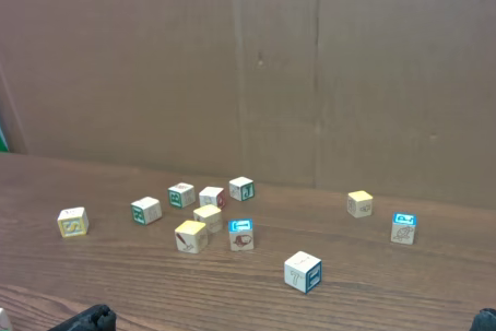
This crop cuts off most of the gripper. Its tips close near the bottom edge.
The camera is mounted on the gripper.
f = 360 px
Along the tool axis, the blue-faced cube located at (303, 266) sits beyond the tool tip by 25 centimeters.
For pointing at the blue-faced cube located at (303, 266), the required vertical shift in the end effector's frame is down.
